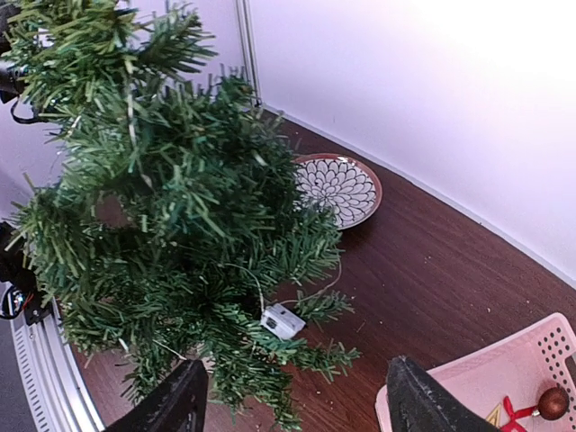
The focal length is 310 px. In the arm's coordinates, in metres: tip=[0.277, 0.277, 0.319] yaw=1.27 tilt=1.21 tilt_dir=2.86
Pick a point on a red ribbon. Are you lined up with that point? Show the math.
Red ribbon: pixel (517, 416)
Where the gripper would land, going straight down: below the picture
Gap right in the picture: about 0.288 m
Gap up in the picture: about -0.027 m (measured in the arm's xy plane; from this camera angle, the point appears above the landing spot)
Picture right, in the arm's axes = (cos(yaw), sin(yaw)) = (cos(1.27), sin(1.27)) = (0.296, 0.955)
Picture up, in the arm's axes = (-sin(yaw), cos(yaw)) = (-0.955, 0.296)
Move = gap right * picture right + gap up * picture up = 0.288 * (0.296, 0.955) + (-0.027) * (-0.955, 0.296) = (0.111, 0.267) m
Target = tip + move = (0.277, 0.277) + (0.111, 0.267) = (0.388, 0.544) m
Distance to move = sqrt(0.111^2 + 0.267^2) = 0.289 m
Lined up (within 0.02 m)? 0.289 >= 0.02, so no
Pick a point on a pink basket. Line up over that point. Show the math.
Pink basket: pixel (523, 364)
Where the gripper would land, going straight down: below the picture
Gap right in the picture: about 0.319 m
Gap up in the picture: about 0.045 m
Picture right, in the arm's axes = (cos(yaw), sin(yaw)) = (cos(1.27), sin(1.27)) = (0.296, 0.955)
Picture up, in the arm's axes = (-sin(yaw), cos(yaw)) = (-0.955, 0.296)
Move = gap right * picture right + gap up * picture up = 0.319 * (0.296, 0.955) + 0.045 * (-0.955, 0.296) = (0.051, 0.318) m
Target = tip + move = (0.277, 0.277) + (0.051, 0.318) = (0.328, 0.595) m
Distance to move = sqrt(0.051^2 + 0.318^2) = 0.322 m
Already lined up (within 0.02 m)? 0.322 >= 0.02, so no
